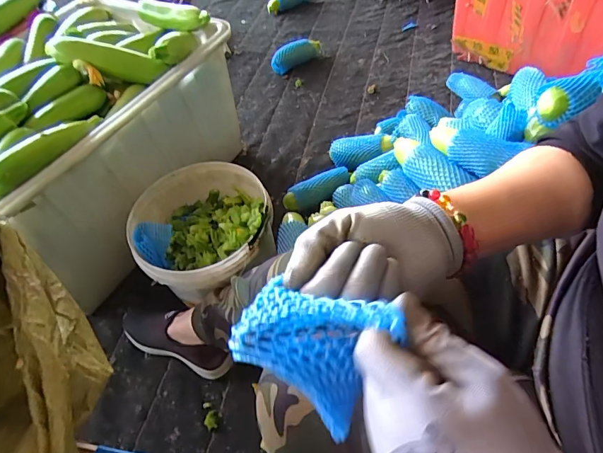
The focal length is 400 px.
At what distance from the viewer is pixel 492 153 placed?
0.688m

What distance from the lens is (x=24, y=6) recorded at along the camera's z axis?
1.109m

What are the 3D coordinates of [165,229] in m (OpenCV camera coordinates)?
(-0.247, 0.006, 0.744)

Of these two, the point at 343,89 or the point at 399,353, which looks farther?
the point at 343,89

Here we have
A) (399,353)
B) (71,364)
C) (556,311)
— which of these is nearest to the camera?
(399,353)

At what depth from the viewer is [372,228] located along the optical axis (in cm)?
28.0

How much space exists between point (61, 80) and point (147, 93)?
181mm

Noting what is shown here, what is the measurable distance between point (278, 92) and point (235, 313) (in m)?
0.952

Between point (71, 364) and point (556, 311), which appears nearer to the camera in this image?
point (556, 311)

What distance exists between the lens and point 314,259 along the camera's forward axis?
279 mm

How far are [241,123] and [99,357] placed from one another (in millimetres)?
906

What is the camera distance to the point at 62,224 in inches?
30.60

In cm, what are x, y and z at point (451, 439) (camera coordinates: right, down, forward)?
(7.1, 10.1, 18.8)

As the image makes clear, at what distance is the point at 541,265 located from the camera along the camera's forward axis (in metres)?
0.409

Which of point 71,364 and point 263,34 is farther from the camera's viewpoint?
point 263,34

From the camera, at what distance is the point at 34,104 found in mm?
845

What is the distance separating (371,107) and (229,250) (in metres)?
0.731

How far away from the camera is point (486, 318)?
42.1cm

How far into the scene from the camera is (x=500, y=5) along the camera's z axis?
3.684 feet

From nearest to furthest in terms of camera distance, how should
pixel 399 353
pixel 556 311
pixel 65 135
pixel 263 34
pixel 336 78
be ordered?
pixel 399 353, pixel 556 311, pixel 65 135, pixel 336 78, pixel 263 34

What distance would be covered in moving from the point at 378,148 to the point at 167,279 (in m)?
0.587

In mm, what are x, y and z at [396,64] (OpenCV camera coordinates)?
(329, -554, 1370)

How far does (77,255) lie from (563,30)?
130.8 centimetres
